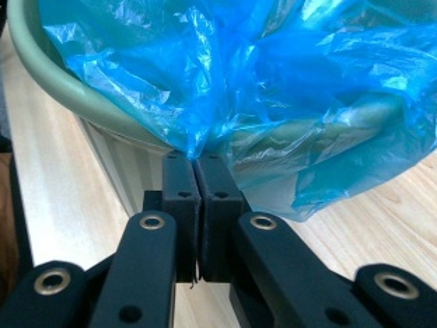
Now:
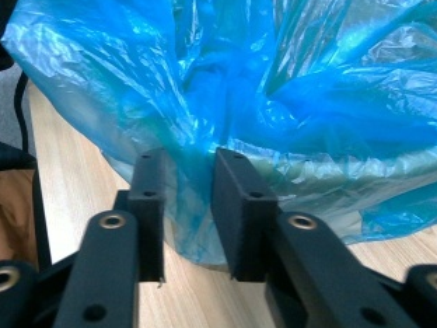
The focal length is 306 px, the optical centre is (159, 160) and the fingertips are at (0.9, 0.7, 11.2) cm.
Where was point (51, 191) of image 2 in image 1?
[27, 172]
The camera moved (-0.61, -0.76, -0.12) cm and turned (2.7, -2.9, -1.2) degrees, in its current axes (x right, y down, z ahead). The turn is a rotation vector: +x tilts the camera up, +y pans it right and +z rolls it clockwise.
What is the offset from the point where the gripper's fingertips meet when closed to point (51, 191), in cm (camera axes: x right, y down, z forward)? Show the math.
In image 1: (27, 172)
Lens distortion: small
With the camera's turn undone = (27, 172) rotated by (-2.7, 2.9, 1.2) degrees = (44, 184)
Parallax in x = 44 - 51 = -7 px, too small to triangulate
Estimated depth ≈ 33.2 cm
Right of the camera = (x - centre x) × depth / focal length = (51 - 159) × 33.2 / 306 = -11.7 cm
Down from the camera = (y - centre y) × depth / focal length = (191 - 160) × 33.2 / 306 = 3.4 cm
From the fingertips = (right, down, depth) - fingertips = (-11.7, 3.4, 33.2) - (0.9, 0.7, 11.2) = (-12.6, 2.7, 22.0) cm
Between the fingers? no
